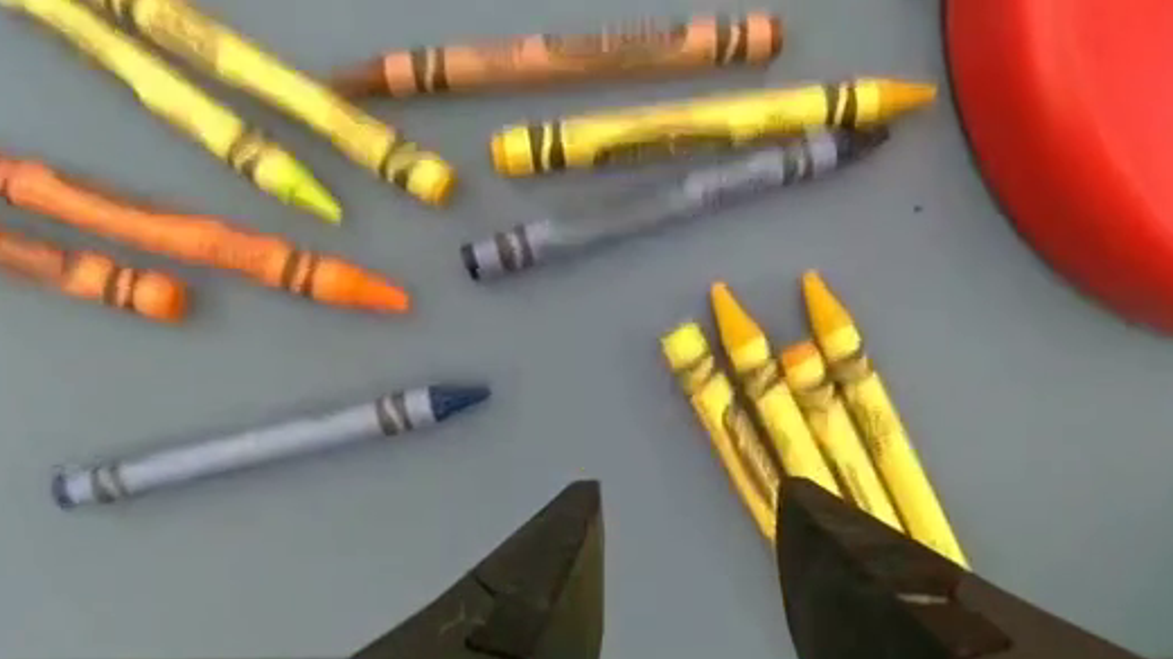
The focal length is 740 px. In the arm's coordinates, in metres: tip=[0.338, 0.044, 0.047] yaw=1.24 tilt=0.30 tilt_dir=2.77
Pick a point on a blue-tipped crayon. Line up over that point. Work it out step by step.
Blue-tipped crayon: pixel (111, 481)
Spot straight below the gripper: (666, 472)
Offset right in the picture: about -0.115 m
Offset up in the picture: about -0.001 m
Picture right, in the arm's axes = (cos(yaw), sin(yaw)) = (cos(1.24), sin(1.24)) = (0.325, 0.946)
Picture up, in the arm's axes = (-sin(yaw), cos(yaw)) = (-0.946, 0.325)
Move = offset right * picture right + offset up * picture up = -0.115 * (0.325, 0.946) + (-0.001) * (-0.946, 0.325) = (-0.036, -0.109) m
Target = tip + move = (0.338, 0.044) + (-0.036, -0.109) = (0.302, -0.065) m
Length of the move = sqrt((-0.036)^2 + (-0.109)^2) = 0.115 m
Lined up before moving (within 0.02 m)? 0.115 >= 0.02, so no
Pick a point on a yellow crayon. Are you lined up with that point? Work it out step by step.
Yellow crayon: pixel (833, 326)
Spot straight below the gripper: (666, 472)
Offset right in the picture: about 0.034 m
Offset up in the picture: about 0.032 m
Picture right, in the arm's axes = (cos(yaw), sin(yaw)) = (cos(1.24), sin(1.24)) = (0.325, 0.946)
Picture up, in the arm's axes = (-sin(yaw), cos(yaw)) = (-0.946, 0.325)
Move = offset right * picture right + offset up * picture up = 0.034 * (0.325, 0.946) + 0.032 * (-0.946, 0.325) = (-0.019, 0.043) m
Target = tip + move = (0.338, 0.044) + (-0.019, 0.043) = (0.319, 0.087) m
Length of the move = sqrt((-0.019)^2 + 0.043^2) = 0.047 m
Lined up (within 0.02 m)? 0.047 >= 0.02, so no
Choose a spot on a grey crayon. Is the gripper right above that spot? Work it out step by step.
Grey crayon: pixel (783, 165)
Spot straight below the gripper: (666, 472)
Offset right in the picture: about 0.022 m
Offset up in the picture: about 0.065 m
Picture right, in the arm's axes = (cos(yaw), sin(yaw)) = (cos(1.24), sin(1.24)) = (0.325, 0.946)
Picture up, in the arm's axes = (-sin(yaw), cos(yaw)) = (-0.946, 0.325)
Move = offset right * picture right + offset up * picture up = 0.022 * (0.325, 0.946) + 0.065 * (-0.946, 0.325) = (-0.054, 0.042) m
Target = tip + move = (0.338, 0.044) + (-0.054, 0.042) = (0.284, 0.086) m
Length of the move = sqrt((-0.054)^2 + 0.042^2) = 0.068 m
Lined up (within 0.02 m)? 0.068 >= 0.02, so no
